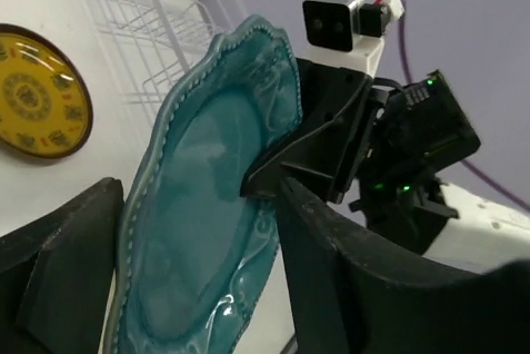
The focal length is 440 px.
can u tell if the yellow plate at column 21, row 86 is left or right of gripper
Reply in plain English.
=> Easy: left.
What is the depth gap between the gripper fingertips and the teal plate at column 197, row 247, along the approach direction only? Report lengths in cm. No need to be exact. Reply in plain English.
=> 2 cm along the approach axis.
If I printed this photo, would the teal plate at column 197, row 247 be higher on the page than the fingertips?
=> No.
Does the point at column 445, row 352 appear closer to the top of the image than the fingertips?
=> No.
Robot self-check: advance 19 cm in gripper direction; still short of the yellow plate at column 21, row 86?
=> Yes.
